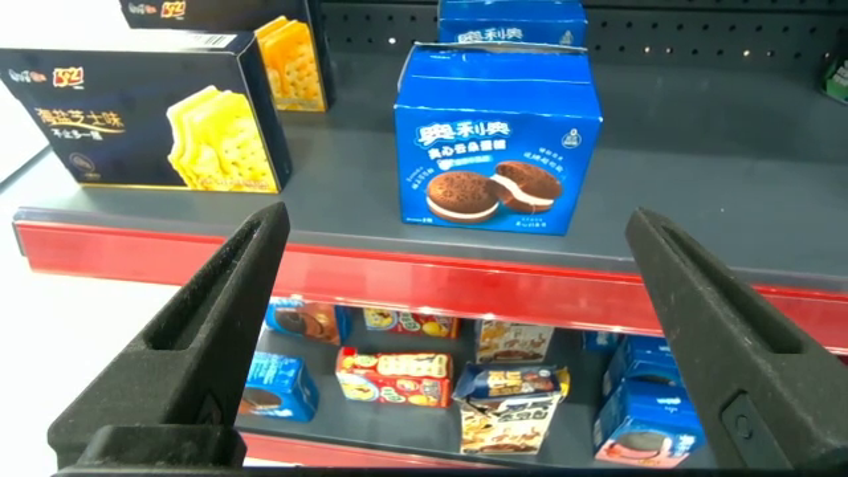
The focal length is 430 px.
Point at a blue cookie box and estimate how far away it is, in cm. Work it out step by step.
Position in the image: (493, 107)
Edge pixels: (397, 135), (595, 141)
Apparent size = √((595 − 397)² + (141 − 135)²) = 198 px
Real size ≈ 10.2 cm
Depth = focal length × real size ÷ apparent size = 430 × 10.2 ÷ 198 = 22.2 cm
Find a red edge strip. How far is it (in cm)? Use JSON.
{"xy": [472, 289], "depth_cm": 26.7}
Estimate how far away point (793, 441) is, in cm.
6.7
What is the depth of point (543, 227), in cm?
26.3
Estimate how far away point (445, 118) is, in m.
0.22
